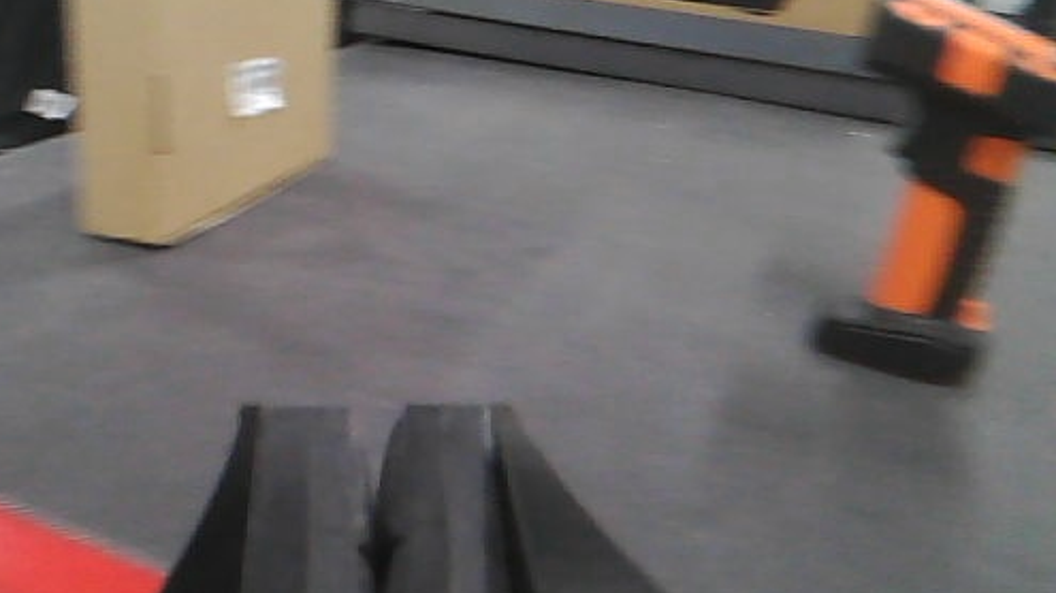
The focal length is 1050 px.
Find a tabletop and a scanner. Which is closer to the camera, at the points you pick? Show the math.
Tabletop: at (547, 252), depth ~ 63.6 cm
Scanner: at (946, 199), depth ~ 50.0 cm
Depths: 50.0 < 63.6
Closer to the camera: scanner
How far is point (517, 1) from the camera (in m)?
1.134
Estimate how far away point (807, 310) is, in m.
0.584
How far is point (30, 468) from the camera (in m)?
0.390
